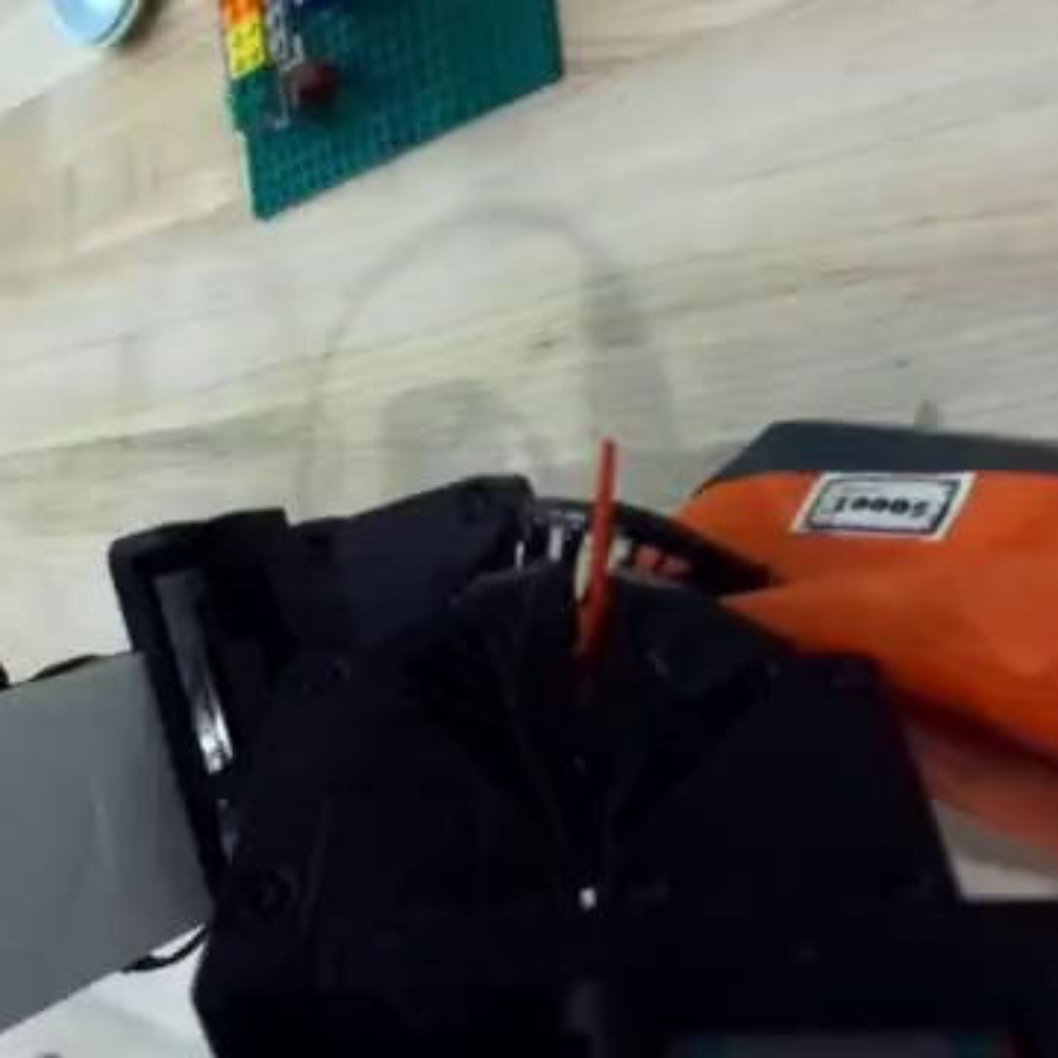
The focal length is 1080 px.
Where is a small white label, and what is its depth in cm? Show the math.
Position in the image: (886, 506)
Edges: (800, 505), (959, 505)
Apparent size = 959 − 800 = 159 px
Real size ≈ 3.5 cm
Distance = focal length × real size ÷ apparent size = 1080 × 3.5 ÷ 159 = 23.8 cm
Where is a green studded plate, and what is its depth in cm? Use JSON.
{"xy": [404, 60], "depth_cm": 38.6}
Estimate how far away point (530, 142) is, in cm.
35.6
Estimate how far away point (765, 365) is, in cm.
30.5
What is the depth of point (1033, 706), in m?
0.16
